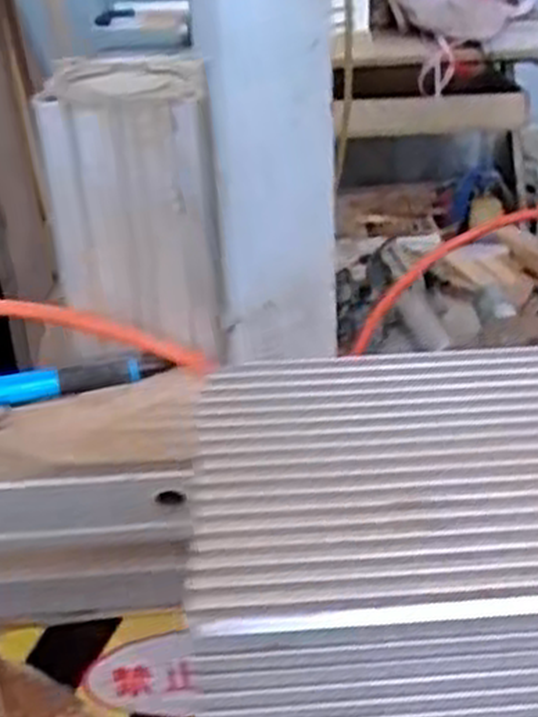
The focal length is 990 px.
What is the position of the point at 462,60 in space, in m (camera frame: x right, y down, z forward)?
(0.553, -0.854, 2.764)

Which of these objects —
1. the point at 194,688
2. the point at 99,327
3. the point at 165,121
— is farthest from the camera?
the point at 194,688

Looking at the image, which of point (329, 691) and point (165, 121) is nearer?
point (165, 121)

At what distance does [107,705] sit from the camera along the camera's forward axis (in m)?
0.465

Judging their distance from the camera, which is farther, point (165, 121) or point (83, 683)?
point (83, 683)

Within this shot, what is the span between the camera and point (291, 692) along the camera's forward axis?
469 millimetres

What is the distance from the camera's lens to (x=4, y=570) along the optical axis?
1.396 feet

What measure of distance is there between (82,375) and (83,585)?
0.089 meters

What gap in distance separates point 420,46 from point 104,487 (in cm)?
257.6

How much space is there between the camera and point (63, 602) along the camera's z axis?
433 mm

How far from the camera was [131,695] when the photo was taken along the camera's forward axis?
0.464 meters

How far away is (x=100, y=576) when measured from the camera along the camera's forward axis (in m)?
0.428

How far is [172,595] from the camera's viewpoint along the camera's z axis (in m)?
0.433

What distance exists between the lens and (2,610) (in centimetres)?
43.4

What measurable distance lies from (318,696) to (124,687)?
9.0 centimetres

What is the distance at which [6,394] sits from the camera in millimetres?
423

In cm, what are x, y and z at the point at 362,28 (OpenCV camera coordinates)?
(25.4, -89.8, 264.1)

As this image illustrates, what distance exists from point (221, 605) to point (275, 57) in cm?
57.1

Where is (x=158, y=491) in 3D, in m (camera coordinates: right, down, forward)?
(-0.044, 0.053, 0.407)

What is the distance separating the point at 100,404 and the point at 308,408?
0.288ft

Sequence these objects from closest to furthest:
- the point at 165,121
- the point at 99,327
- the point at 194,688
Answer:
the point at 165,121
the point at 99,327
the point at 194,688

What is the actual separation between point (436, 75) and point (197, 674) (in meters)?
2.584

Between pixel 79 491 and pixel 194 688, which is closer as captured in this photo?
pixel 79 491
